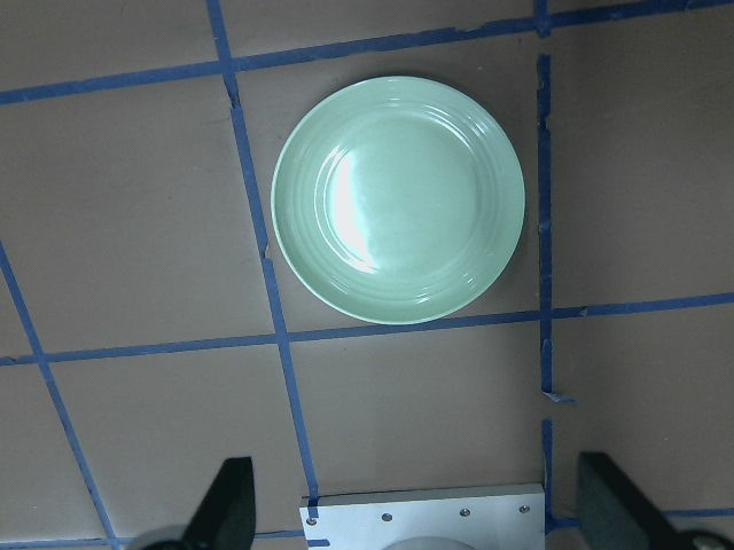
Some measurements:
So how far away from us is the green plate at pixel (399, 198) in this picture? 0.438 metres
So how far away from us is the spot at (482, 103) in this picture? 0.410 metres
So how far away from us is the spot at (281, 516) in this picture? 0.578 metres
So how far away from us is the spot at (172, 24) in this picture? 0.401 metres
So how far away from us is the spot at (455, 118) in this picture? 0.409 metres
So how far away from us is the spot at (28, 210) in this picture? 0.462 metres
